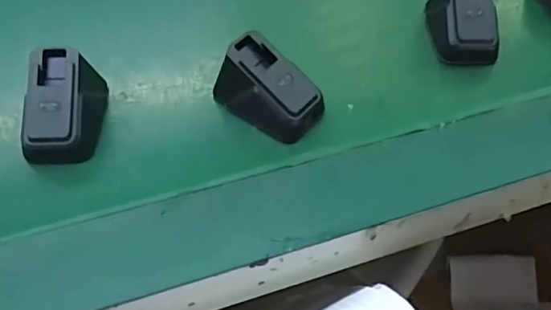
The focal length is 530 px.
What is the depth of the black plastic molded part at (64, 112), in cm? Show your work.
Opposite edges: (62, 48), (62, 164)
Physical span ≈ 7.2 cm
Apparent span = 164 - 48 = 116 px
Distance from the camera = focal length × physical span / apparent span = 530 × 7.2 / 116 = 32.9 cm
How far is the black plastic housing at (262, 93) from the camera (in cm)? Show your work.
Opposite edges: (228, 46), (314, 125)
Physical span ≈ 7.4 cm
Apparent span = √((314 - 228)² + (125 - 46)²) = 117 px
Distance from the camera = focal length × physical span / apparent span = 530 × 7.4 / 117 = 33.5 cm
